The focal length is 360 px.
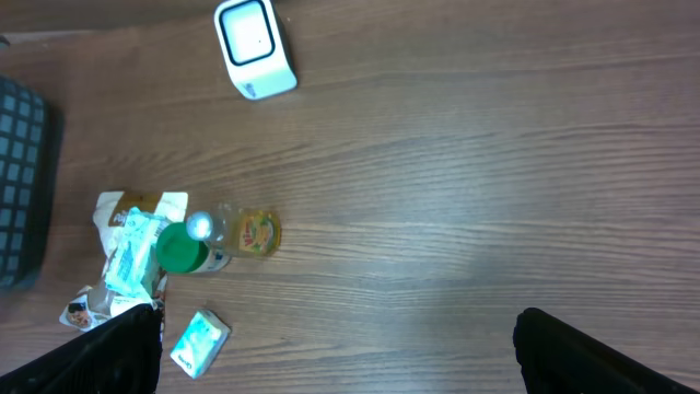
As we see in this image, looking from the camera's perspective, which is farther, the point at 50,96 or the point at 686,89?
the point at 50,96

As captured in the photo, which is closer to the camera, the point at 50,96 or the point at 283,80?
the point at 283,80

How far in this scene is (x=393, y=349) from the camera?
453 mm

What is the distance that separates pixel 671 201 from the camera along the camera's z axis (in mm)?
410

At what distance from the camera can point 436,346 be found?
1.448 feet

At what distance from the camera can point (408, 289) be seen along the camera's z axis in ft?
1.514

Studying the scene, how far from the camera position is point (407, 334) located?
1.483 feet

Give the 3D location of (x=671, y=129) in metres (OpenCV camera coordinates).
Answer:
(0.390, -0.079, 0.423)

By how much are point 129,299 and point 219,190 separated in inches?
7.84

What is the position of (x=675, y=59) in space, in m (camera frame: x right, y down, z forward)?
(0.406, -0.168, 0.435)

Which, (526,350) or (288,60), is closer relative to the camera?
(526,350)

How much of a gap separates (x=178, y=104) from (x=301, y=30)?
0.242 m

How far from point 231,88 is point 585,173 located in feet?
1.733

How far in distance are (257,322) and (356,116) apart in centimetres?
32.8

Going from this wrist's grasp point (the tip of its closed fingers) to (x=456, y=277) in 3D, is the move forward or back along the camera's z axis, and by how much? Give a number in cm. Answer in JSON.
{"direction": "forward", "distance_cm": 35.6}

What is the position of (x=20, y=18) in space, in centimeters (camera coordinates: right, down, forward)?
(-64.0, -34.8, 69.2)

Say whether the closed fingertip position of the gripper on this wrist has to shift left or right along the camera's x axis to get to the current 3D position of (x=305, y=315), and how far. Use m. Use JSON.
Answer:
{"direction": "left", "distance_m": 0.056}

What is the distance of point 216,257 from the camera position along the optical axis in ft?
1.594

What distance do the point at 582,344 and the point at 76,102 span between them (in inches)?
32.74

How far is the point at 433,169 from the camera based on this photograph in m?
0.481

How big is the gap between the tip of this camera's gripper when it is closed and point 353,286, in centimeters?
39.4

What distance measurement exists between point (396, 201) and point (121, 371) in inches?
16.69

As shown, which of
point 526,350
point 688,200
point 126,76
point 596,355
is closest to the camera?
point 596,355

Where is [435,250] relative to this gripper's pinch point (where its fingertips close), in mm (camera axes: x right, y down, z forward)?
(116, 36, 368)

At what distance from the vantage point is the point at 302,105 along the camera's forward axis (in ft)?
1.786

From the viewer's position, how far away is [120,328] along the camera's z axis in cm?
7.8

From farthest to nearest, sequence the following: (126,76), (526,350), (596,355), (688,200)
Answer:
(126,76) → (688,200) → (526,350) → (596,355)
